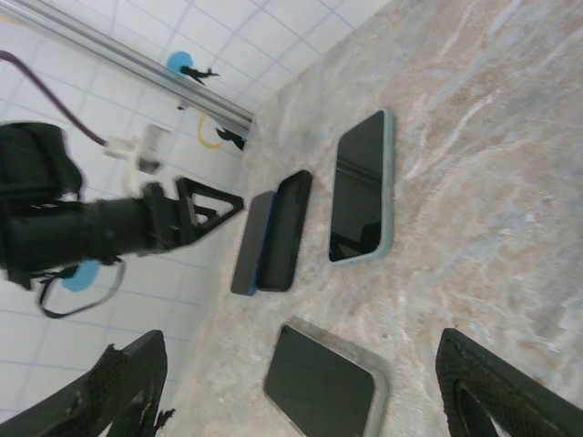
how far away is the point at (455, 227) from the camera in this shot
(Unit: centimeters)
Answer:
~24.7 cm
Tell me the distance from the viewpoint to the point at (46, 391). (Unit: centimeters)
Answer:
~54.0 cm
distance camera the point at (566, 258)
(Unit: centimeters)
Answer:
~18.5 cm
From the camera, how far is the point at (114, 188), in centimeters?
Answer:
~62.7 cm
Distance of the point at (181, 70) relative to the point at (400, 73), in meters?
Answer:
~0.469 m
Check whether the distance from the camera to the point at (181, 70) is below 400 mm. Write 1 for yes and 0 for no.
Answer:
0
